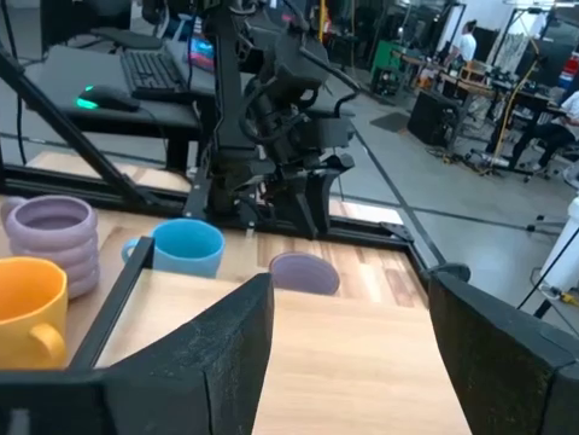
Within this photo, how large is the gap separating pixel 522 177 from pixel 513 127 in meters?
0.688

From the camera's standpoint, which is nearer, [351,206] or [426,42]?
[351,206]

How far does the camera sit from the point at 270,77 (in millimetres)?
446

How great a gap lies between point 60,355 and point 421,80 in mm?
5650

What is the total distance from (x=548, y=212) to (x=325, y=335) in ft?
14.505

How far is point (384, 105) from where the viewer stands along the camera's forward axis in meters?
5.795

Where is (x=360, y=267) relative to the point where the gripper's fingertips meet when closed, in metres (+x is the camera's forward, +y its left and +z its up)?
(0.582, -0.108, -0.070)

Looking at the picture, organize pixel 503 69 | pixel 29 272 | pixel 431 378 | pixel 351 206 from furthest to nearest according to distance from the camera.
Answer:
pixel 503 69, pixel 351 206, pixel 29 272, pixel 431 378

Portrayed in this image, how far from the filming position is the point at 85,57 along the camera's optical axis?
1.219m

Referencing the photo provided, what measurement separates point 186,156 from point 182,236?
50.6 cm

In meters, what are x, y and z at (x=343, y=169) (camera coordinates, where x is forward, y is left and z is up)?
(0.522, -0.073, 0.064)

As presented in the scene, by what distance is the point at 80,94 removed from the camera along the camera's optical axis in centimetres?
90.2

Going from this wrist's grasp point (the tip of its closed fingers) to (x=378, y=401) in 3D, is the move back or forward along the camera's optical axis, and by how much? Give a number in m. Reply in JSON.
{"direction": "forward", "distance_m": 0.174}

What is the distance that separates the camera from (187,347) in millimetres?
65

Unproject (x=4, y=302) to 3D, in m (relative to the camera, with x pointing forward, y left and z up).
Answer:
(0.393, 0.273, -0.082)

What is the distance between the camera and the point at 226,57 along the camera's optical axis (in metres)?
0.514

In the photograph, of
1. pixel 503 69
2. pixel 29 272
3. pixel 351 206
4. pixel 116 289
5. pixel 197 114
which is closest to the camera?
pixel 116 289

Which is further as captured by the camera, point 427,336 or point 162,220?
point 162,220

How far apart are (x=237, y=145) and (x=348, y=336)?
281mm

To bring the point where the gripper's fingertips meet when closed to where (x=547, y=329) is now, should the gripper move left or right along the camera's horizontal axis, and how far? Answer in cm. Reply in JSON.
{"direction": "right", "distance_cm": 2.9}

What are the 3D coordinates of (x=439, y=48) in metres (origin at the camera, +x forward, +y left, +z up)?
(5.075, -2.013, 2.253)

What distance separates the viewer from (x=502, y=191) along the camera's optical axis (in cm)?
407.6

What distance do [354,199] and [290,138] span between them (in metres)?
2.639

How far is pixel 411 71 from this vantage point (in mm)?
5484

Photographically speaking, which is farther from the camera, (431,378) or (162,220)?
(162,220)

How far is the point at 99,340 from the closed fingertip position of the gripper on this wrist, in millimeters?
195

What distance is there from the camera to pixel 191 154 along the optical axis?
0.998 meters
